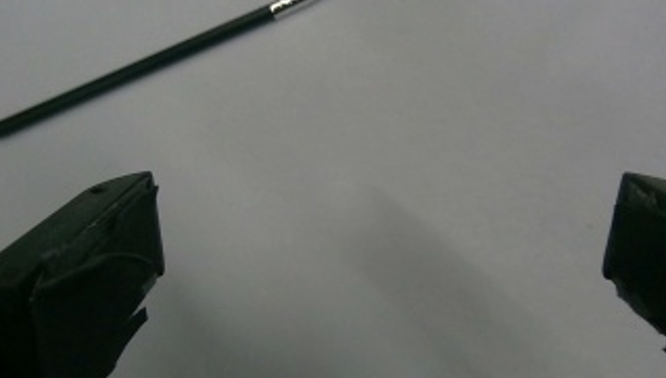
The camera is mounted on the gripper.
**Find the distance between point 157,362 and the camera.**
The distance from the camera to point 157,362 is 15.2 cm.

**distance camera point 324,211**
The estimated depth of point 324,211 from the camera is 16.1 cm.

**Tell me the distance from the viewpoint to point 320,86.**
The range from the camera to point 320,86 is 17.0 cm.

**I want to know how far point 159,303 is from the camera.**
Relative to the camera, point 159,303 sits at a depth of 15.6 cm.

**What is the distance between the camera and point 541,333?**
In this image, the depth of point 541,333 is roughly 15.1 cm.

